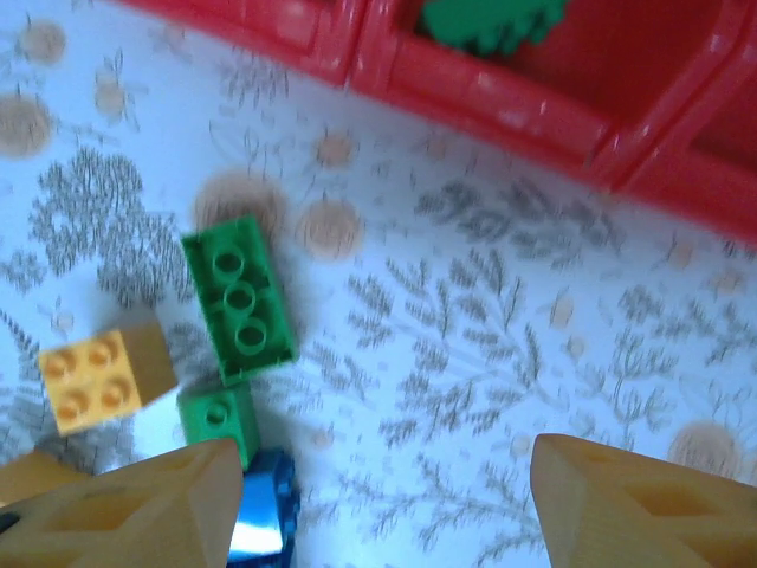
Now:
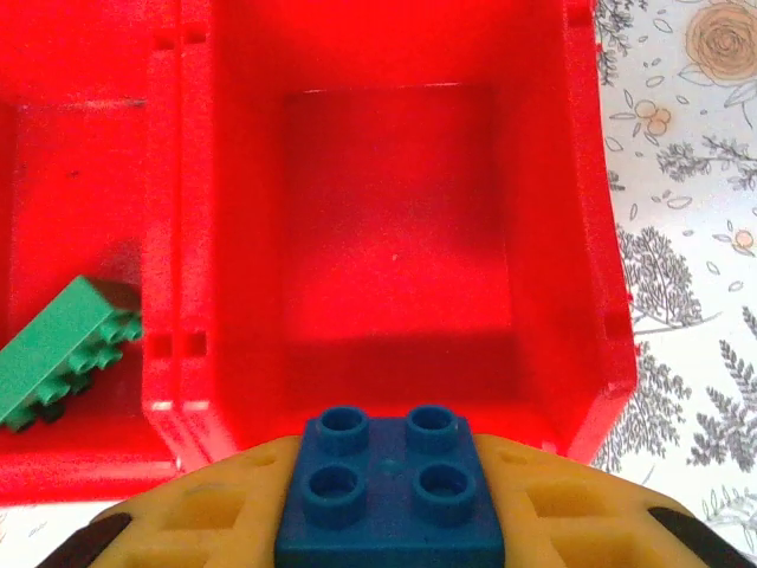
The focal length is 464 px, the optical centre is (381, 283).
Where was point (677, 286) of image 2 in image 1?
out of view
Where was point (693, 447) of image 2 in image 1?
out of view
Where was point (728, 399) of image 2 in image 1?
out of view
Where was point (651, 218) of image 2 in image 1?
out of view
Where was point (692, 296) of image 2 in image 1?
out of view
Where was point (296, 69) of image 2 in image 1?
out of view
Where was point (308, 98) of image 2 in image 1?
out of view
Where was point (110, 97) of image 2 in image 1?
out of view
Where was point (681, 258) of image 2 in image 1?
out of view
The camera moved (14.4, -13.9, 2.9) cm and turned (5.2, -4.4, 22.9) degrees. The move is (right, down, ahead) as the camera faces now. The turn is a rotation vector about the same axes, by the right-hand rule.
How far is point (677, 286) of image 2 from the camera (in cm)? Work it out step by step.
Same point in image 1: out of view, so can't triangulate
Depth ≈ 20.1 cm
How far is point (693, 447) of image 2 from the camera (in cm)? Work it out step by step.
Same point in image 1: out of view, so can't triangulate
Depth ≈ 19.3 cm
